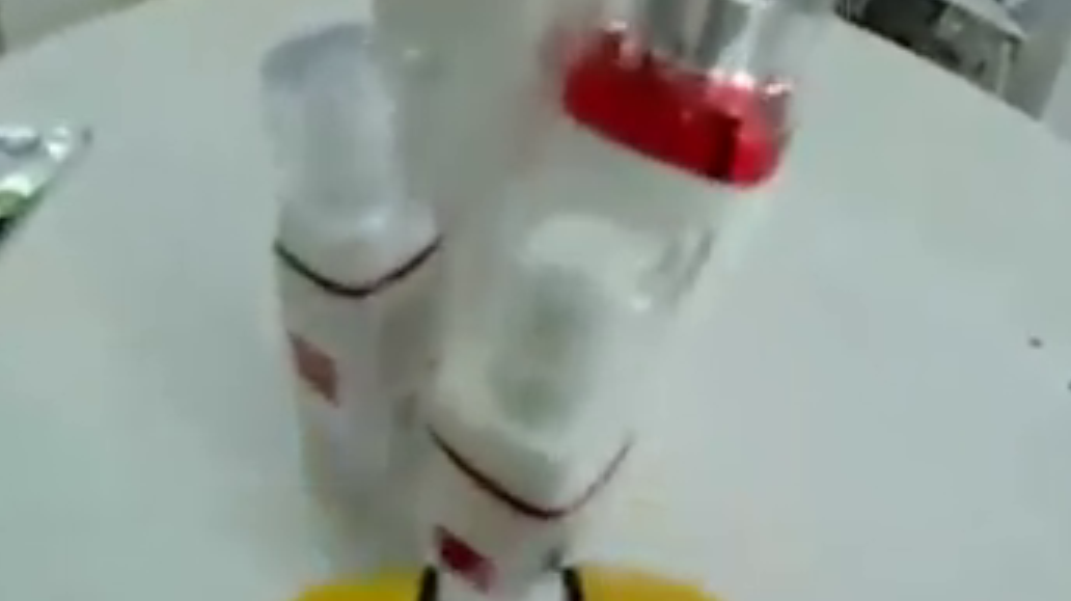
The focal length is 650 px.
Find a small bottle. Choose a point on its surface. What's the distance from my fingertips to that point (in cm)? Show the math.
Where the fingertips would meet: pixel (556, 544), depth ≈ 12.8 cm
Small bottle: pixel (356, 238), depth ≈ 11.5 cm
Forward = object depth − fingertip depth = 11.5 − 12.8 = -1.3 cm
Right of the fingertips ≈ -3.8 cm
Down from the fingertips ≈ -6.3 cm
Distance = √(forward² + right² + down²) = √((-1.3)² + (-3.8)² + (-6.3)²) = 7.5 cm
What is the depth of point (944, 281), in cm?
29.5
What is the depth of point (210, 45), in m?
0.393
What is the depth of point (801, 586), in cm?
16.4
